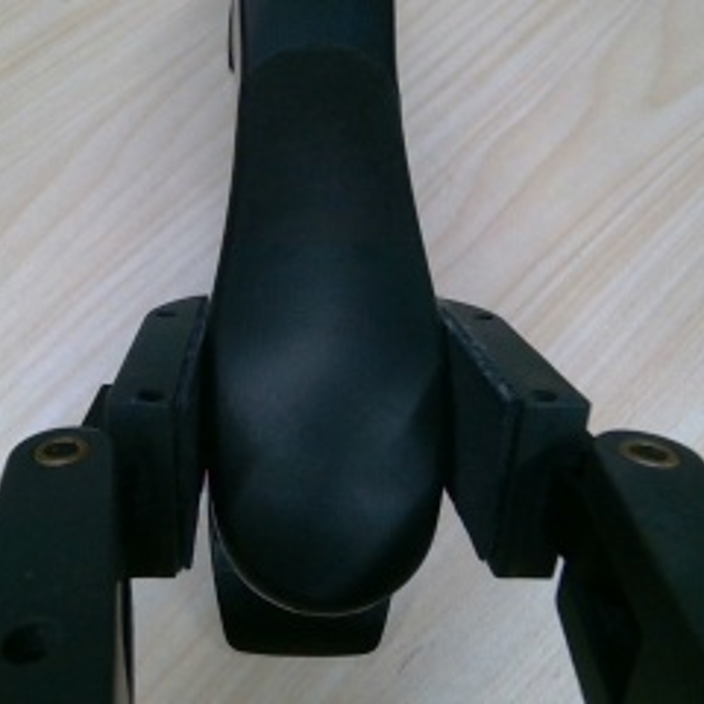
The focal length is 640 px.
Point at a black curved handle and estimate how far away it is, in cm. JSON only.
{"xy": [324, 344], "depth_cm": 9.4}
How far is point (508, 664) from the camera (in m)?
0.159
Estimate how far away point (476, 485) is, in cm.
8.8
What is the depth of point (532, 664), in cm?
15.8
